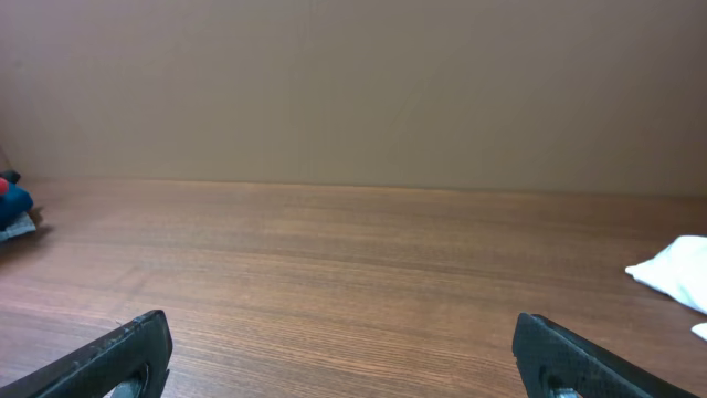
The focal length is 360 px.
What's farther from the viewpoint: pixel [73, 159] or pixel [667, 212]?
pixel [73, 159]
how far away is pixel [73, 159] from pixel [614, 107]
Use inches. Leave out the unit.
40.7
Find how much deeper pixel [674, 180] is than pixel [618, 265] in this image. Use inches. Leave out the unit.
4.9
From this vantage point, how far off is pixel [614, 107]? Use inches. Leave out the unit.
19.6
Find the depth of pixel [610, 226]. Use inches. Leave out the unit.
18.5
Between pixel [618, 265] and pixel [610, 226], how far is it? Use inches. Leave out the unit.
3.7
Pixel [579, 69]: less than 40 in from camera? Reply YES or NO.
YES.
